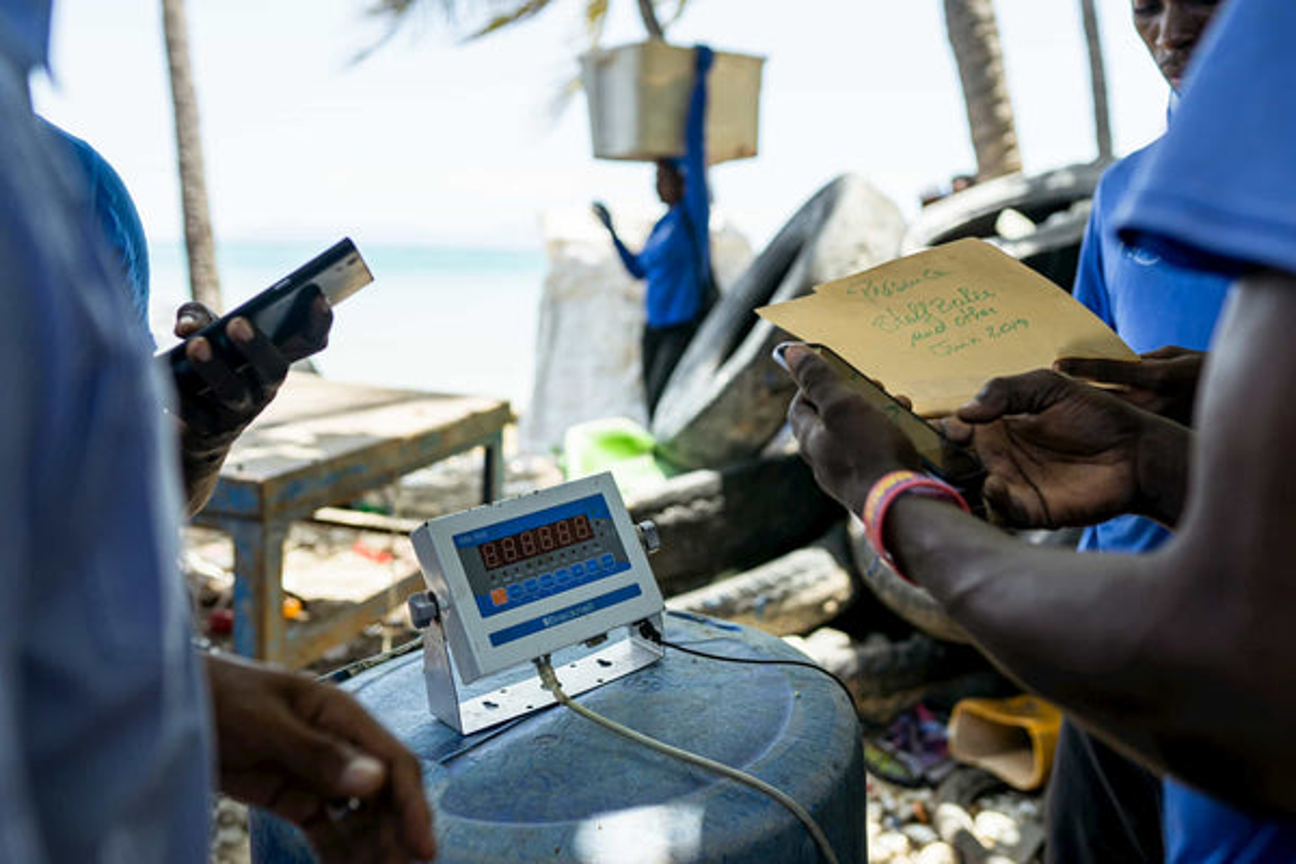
Query: Tell which is farther away: the black cable at x=752, y=662 or the brown cardboard piece at x=947, y=322.
Result: The black cable
Query: What's the minimum gripper opening that fits around the scale stand at x=534, y=601? No need to be exact. Don't use digits.
Result: Twenty-one centimetres
Query: Can you tell whether the black mobile phone at x=281, y=309 is broader than 9 centimetres?
Result: No
Query: How far away from the viewer does the scale stand at x=534, y=601 sit? No need to be exact. Don't use digits.
Result: One hundred five centimetres
Query: So which is larger, the brown cardboard piece at x=947, y=322 or else the black mobile phone at x=281, y=309?
Result: The brown cardboard piece
Query: What distance is the black mobile phone at x=281, y=309 from the camera at? No need to be exact. Don't use digits.
Result: One hundred eight centimetres
